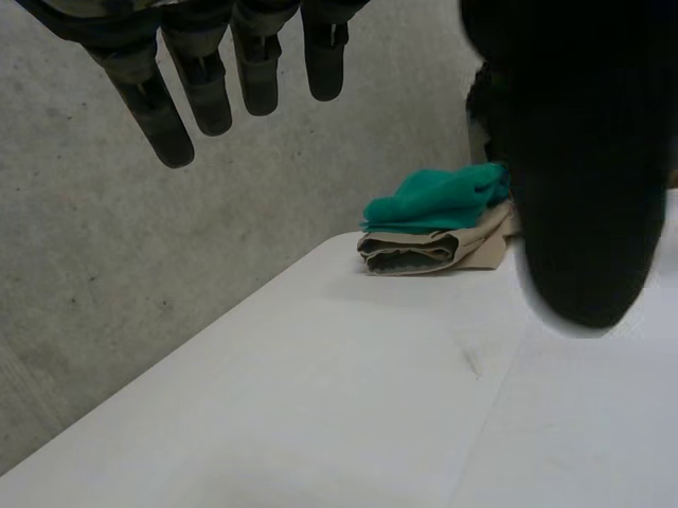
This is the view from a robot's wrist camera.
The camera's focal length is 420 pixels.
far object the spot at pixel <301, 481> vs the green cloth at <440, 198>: green cloth at <440, 198>
